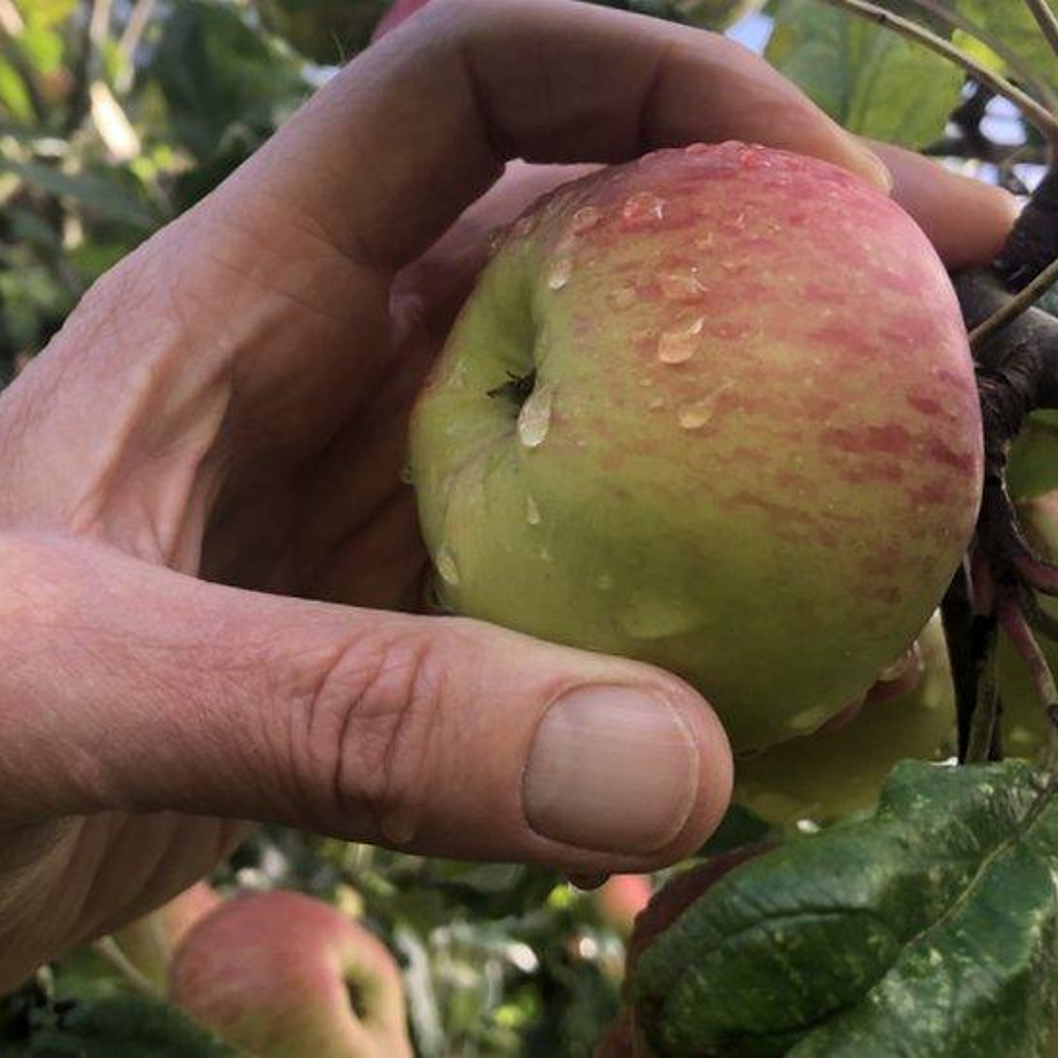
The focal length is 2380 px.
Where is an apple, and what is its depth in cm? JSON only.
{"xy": [706, 432], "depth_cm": 22.3}
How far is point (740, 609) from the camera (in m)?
0.224
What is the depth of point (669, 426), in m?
0.224
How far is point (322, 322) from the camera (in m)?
0.305
